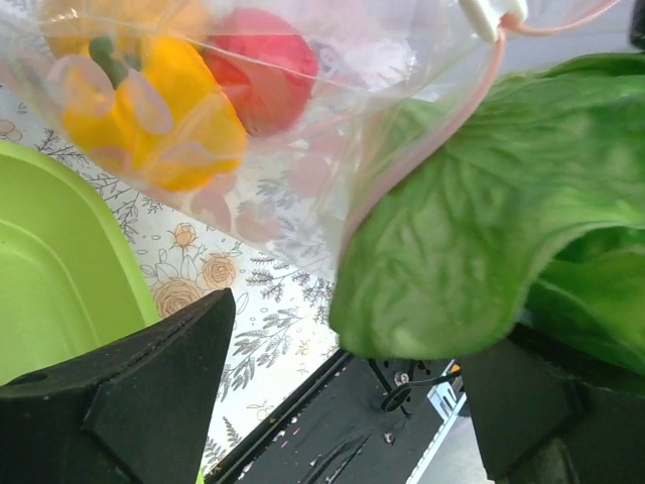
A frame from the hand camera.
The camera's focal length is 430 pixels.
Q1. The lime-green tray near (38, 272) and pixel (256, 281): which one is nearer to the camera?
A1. the lime-green tray near (38, 272)

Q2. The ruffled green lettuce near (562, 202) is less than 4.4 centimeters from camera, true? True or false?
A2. false

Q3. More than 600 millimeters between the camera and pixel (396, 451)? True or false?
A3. false

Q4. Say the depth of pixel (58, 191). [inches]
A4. approx. 9.3 inches

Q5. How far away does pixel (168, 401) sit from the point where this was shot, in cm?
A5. approx. 9.9 centimeters

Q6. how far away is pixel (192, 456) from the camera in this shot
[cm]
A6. approx. 11.4 centimeters

